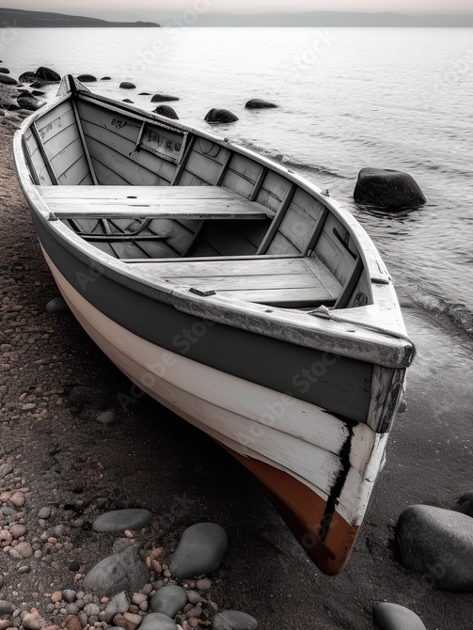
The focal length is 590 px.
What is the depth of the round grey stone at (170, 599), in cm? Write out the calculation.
Edge pixels: (149, 602), (187, 602)
Physical size ≈ 20.8 cm
Size in the image = 187 − 149 = 38 px
Depth = focal length × physical size ÷ size in the image = 590 × 20.8 ÷ 38 = 322.9 cm
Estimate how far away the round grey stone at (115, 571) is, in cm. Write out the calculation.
Edge pixels: (83, 587), (141, 560)
Physical size ≈ 36.8 cm
Size in the image = √((141 − 83)² + (587 − 560)²) = 64 px
Depth = focal length × physical size ÷ size in the image = 590 × 36.8 ÷ 64 = 339.2 cm
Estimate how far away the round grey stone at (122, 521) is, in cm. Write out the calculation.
Edge pixels: (92, 526), (152, 516)
Physical size ≈ 39.1 cm
Size in the image = √((152 − 92)² + (526 − 516)²) = 61 px
Depth = focal length × physical size ÷ size in the image = 590 × 39.1 ÷ 61 = 378.2 cm
